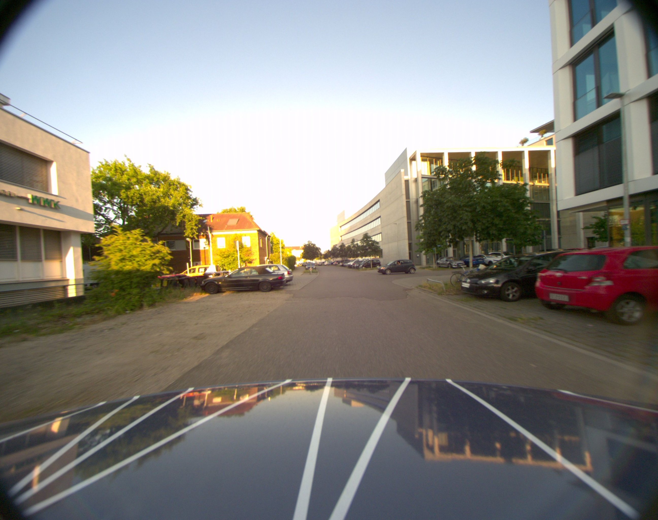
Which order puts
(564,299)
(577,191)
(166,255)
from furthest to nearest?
1. (577,191)
2. (166,255)
3. (564,299)

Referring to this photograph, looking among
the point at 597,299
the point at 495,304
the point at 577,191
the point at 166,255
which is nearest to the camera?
the point at 597,299

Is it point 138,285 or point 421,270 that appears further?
point 421,270

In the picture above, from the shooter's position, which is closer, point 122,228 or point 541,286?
point 541,286

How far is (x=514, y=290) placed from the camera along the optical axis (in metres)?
7.03

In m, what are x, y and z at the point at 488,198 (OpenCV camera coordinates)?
(6.36, -2.58, 9.30)

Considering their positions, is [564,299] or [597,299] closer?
[597,299]

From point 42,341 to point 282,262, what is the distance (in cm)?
2490

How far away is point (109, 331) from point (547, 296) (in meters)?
11.5

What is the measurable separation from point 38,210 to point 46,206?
316 millimetres

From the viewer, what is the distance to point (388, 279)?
19347 millimetres

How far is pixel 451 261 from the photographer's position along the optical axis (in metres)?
28.4

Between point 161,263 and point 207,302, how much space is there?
2.45m

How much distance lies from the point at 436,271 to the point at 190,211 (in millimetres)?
28897

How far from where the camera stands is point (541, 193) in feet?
165

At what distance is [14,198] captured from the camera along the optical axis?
9.94 m

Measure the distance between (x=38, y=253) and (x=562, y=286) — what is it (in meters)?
20.8

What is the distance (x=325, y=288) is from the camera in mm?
13983

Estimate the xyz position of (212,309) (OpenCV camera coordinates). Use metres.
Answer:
(-4.44, 1.78, 8.72)

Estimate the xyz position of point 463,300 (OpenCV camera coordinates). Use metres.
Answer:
(4.96, 1.40, 8.58)

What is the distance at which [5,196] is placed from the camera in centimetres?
969

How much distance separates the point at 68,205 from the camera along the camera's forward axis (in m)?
12.3

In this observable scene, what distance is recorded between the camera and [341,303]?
30.2 ft
